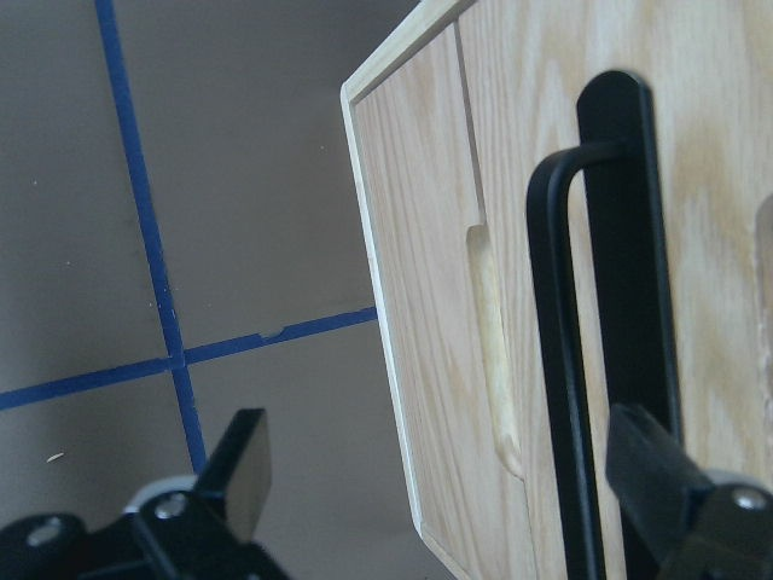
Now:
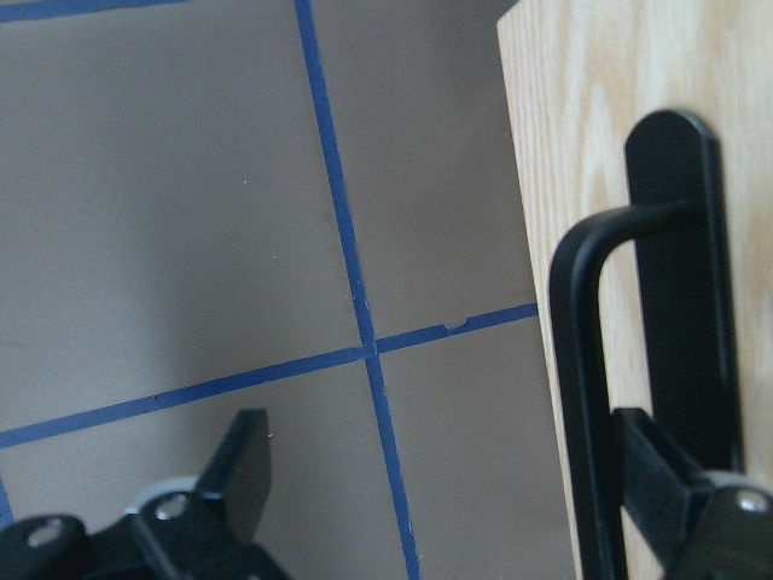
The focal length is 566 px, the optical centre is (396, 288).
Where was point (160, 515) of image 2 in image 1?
on the gripper
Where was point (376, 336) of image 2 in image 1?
[184, 346]
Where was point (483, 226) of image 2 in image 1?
[300, 235]
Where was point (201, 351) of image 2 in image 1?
out of view
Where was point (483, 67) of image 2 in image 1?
[298, 79]
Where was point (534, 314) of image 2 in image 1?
[355, 323]
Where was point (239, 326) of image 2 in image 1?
[26, 336]
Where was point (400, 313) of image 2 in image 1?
[211, 322]
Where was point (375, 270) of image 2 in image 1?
[183, 277]
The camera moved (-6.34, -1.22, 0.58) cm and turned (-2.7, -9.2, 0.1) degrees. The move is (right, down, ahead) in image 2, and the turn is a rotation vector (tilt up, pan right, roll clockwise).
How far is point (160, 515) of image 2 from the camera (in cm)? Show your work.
In image 1: it moves with the camera, so can't triangulate
Estimated depth ≈ 9.7 cm
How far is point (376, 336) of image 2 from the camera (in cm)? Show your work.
In image 1: (184, 346)
Lens distortion: small
Without the rotation = (184, 346) rotated by (2.7, 9.2, -0.1) degrees = (283, 317)
Disparity in x = 283 - 376 = -93 px
Pixels from centre = 283 - 396 = -113 px
Depth = (focal length · move right - pixels from centre · move ahead) / disparity = (566 · (-6.34) - (-113) · 0.58) / (-93) = (-3588.44 - (-65.54)) / (-93) = -3522.9 / (-93) = 37.9 cm
